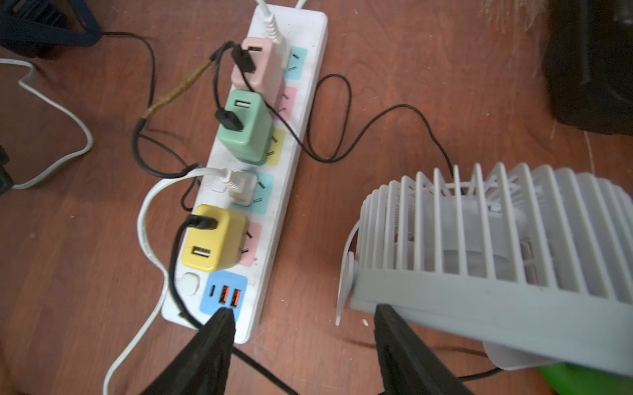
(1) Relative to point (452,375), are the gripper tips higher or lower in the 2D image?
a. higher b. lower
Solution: a
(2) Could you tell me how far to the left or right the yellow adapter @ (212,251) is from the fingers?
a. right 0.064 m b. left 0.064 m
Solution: b
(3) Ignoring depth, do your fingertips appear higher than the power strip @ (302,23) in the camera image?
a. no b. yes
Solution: a
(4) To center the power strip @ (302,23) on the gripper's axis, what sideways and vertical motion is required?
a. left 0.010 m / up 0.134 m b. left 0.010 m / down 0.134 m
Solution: a
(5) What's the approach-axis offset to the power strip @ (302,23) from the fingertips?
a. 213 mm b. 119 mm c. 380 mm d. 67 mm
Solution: a
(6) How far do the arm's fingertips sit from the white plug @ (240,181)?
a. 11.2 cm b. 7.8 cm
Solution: a
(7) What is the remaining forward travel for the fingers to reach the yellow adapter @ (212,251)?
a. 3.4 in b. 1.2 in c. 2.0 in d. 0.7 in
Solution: c
